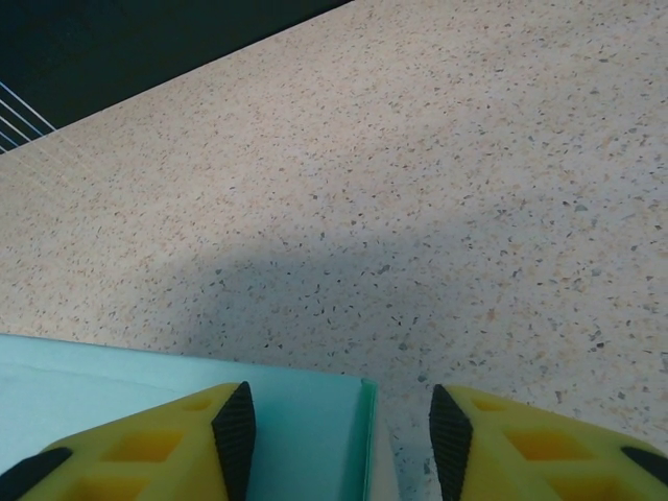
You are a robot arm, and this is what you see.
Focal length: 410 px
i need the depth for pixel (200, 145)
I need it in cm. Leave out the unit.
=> 33.9
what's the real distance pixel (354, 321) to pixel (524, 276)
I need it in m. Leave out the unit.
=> 0.086
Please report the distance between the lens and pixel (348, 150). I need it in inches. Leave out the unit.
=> 10.8
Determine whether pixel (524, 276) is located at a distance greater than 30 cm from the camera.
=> no
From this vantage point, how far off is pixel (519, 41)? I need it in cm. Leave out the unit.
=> 27.2
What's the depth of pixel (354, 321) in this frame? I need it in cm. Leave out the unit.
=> 21.1
